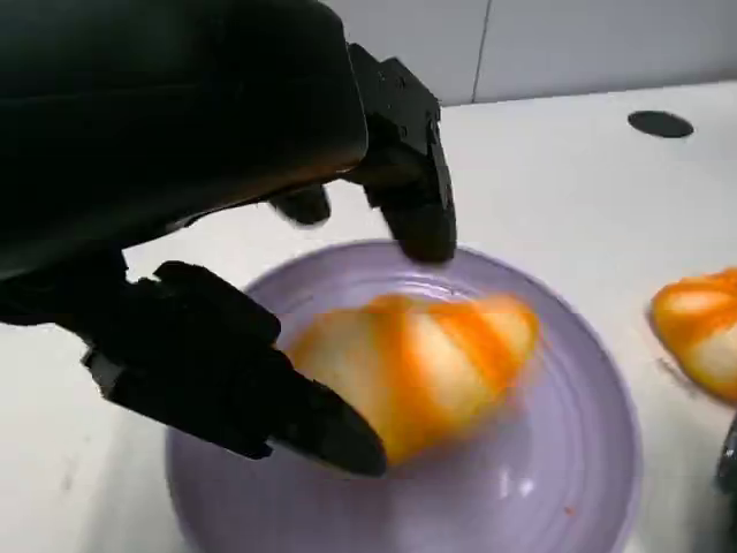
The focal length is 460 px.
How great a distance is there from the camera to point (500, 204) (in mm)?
318

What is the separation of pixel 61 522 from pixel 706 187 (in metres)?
0.427

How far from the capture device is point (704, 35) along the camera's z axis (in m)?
0.408

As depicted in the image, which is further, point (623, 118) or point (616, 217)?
point (623, 118)

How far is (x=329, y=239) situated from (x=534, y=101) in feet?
0.857

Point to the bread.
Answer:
(415, 362)

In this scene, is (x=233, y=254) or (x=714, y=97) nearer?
(x=233, y=254)

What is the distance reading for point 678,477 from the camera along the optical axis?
18.5 centimetres

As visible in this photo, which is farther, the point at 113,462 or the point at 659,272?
the point at 659,272

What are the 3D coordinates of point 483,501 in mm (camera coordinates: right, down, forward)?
(43, 90, 180)

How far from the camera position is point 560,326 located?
22.1cm

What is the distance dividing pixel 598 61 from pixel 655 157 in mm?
122

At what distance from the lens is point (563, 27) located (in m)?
0.389

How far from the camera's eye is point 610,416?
0.623ft

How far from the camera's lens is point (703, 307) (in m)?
0.216

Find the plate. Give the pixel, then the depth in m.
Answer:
(575, 462), 0.185 m

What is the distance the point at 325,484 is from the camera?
0.186 meters

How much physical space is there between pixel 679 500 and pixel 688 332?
0.079 meters

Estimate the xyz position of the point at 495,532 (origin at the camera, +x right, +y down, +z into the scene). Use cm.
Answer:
(4.6, 9.7, 17.1)
